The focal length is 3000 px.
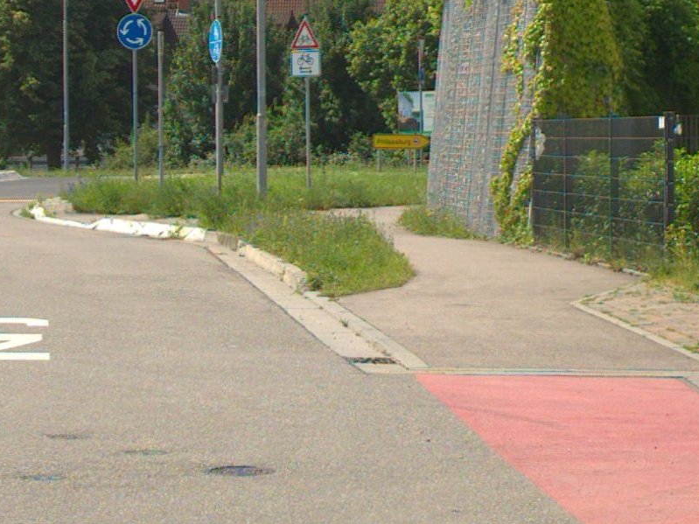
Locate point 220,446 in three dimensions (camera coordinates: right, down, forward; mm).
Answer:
(-605, 858, 14053)

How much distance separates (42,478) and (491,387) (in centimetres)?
534

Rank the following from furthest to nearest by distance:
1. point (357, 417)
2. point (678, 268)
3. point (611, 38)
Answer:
point (611, 38) > point (678, 268) > point (357, 417)

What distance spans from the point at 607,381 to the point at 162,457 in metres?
5.20

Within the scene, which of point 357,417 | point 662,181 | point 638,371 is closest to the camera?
point 357,417

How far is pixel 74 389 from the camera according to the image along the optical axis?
1681cm

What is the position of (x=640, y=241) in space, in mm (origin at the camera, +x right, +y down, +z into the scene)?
(2926, -208, 30239)

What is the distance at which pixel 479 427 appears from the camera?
1528cm

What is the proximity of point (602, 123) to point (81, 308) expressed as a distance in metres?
9.95

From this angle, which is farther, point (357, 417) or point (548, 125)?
point (548, 125)

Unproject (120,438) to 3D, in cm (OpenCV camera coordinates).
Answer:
(-110, 84, 1437)

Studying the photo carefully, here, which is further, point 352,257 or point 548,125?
point 548,125

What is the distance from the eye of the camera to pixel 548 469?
13.5 meters

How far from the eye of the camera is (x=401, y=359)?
64.6ft

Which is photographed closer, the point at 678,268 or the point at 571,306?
the point at 571,306

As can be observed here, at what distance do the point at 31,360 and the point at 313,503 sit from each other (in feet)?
22.8

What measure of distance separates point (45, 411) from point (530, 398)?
3044 millimetres

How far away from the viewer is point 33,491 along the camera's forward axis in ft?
40.2

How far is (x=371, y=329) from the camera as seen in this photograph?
73.0 ft

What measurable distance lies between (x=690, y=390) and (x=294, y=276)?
37.6ft

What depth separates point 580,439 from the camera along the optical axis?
14.8 metres

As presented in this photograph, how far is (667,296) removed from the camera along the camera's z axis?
2505 cm

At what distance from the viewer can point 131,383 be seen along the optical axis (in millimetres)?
17194
